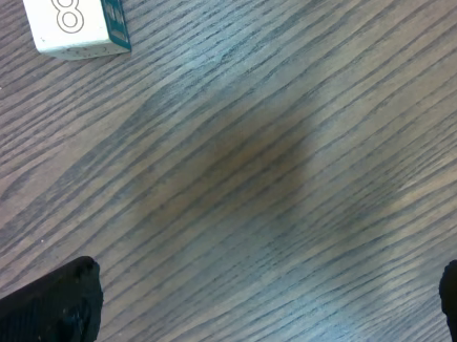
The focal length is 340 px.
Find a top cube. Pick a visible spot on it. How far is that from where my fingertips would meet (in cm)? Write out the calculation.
Where the fingertips would meet: pixel (277, 276), depth: about 9.5 cm
Top cube: pixel (73, 2), depth: about 14.0 cm
Ahead = object depth - fingertip depth = 14.0 - 9.5 = 4.5 cm
Right of the fingertips: about -8.5 cm
Down from the fingertips: about -9.7 cm
Total distance = sqrt(ahead^2 + right^2 + down^2) = sqrt(4.5^2 + (-8.5)^2 + (-9.7)^2) = 13.7 cm
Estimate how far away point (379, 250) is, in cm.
20.4
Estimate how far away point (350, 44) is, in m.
0.186
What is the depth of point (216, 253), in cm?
19.3
